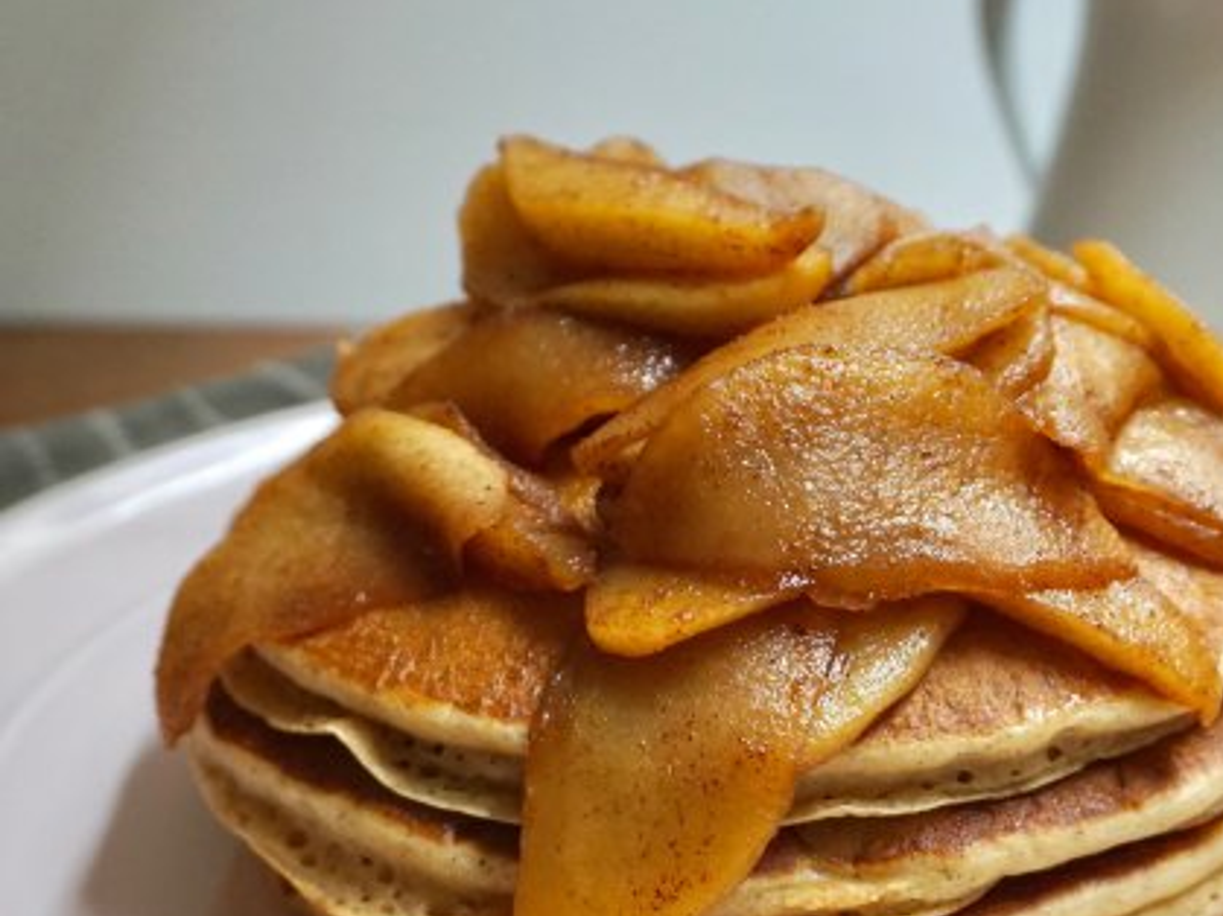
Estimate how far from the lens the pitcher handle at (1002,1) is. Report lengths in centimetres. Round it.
Approximately 52 cm
